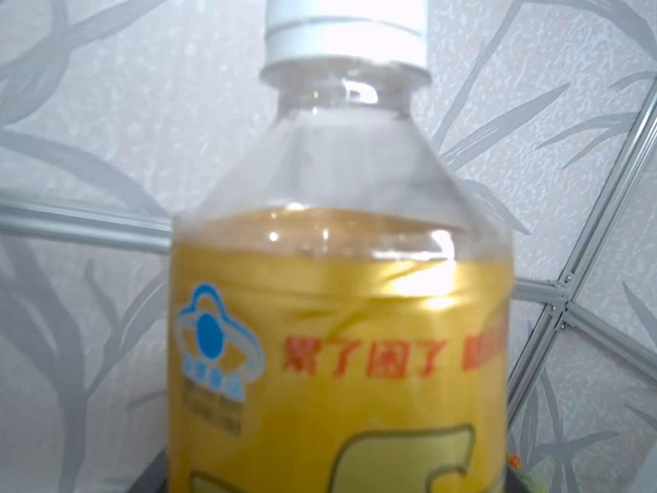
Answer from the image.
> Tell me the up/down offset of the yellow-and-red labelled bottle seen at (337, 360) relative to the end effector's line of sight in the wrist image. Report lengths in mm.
Up by 49 millimeters
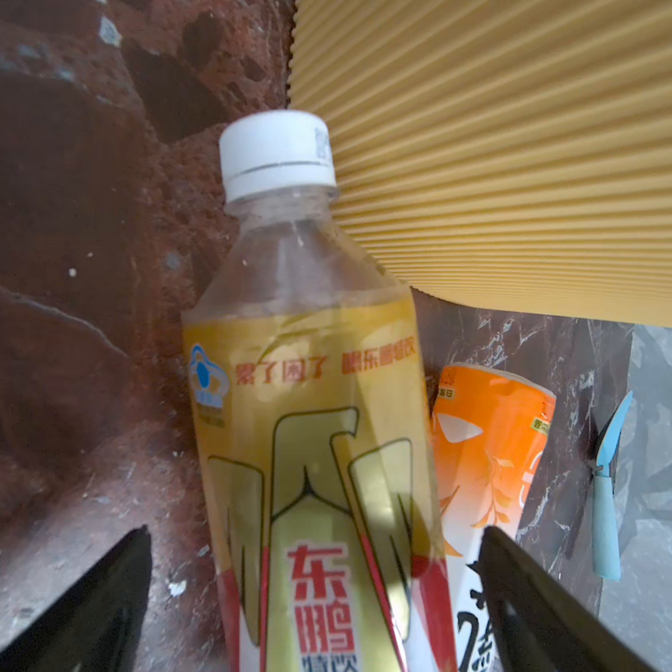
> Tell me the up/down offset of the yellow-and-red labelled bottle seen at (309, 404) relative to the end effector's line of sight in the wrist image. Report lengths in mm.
Up by 38 millimeters
